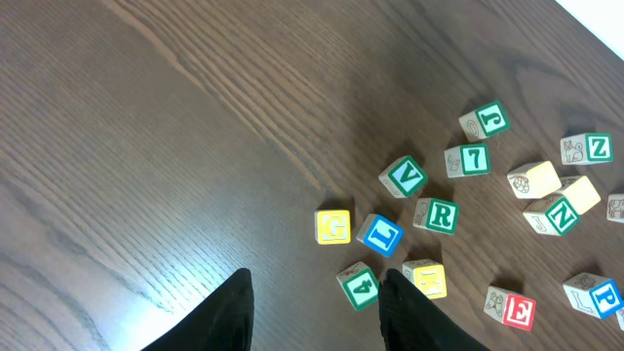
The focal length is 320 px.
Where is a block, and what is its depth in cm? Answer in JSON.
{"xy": [533, 178], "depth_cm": 31.3}
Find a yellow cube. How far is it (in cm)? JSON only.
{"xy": [332, 219], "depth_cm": 29.2}
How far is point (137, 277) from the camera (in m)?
0.300
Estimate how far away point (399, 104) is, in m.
0.338
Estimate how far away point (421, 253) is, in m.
0.327
